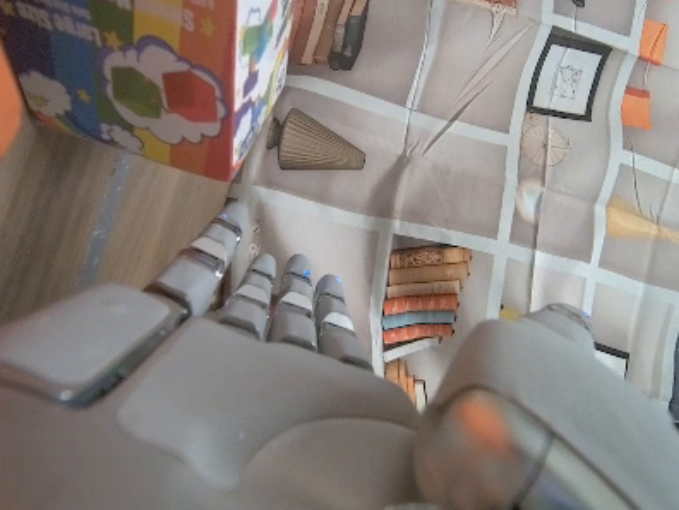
| depth to the point at (x=578, y=215) | 53.5 centimeters. |
| lens-to-point at (x=498, y=74) distance | 55.1 centimeters. |
| the point at (x=657, y=282) behind the point at (x=249, y=121) (depth) | 40.5 centimeters. |
| range to the point at (x=612, y=303) | 54.8 centimeters. |
| lens-to-point at (x=676, y=241) distance | 56.7 centimeters. |
| distance between the point at (x=578, y=215) and the point at (x=249, y=121) | 52.6 centimeters. |
| 3D distance between the point at (x=612, y=303) and the point at (x=628, y=151) | 19.9 centimeters. |
| viewer distance to the point at (x=628, y=151) | 54.9 centimeters. |
